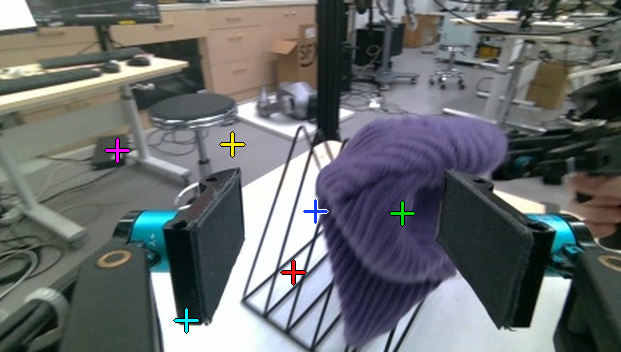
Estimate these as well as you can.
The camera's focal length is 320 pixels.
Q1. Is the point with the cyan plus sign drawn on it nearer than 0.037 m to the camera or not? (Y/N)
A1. N

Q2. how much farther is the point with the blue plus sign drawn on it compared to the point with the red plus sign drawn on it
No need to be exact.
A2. 0.1 m

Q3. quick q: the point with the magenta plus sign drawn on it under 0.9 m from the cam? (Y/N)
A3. N

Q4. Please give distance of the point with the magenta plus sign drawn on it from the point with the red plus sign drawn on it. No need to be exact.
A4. 2.0 m

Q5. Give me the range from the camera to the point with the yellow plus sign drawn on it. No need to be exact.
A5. 2.2 m

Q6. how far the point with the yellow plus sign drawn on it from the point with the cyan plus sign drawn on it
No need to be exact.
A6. 2.2 m

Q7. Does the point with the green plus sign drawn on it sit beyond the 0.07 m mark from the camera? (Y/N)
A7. Y

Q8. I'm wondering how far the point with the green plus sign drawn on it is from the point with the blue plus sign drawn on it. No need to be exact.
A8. 0.4 m

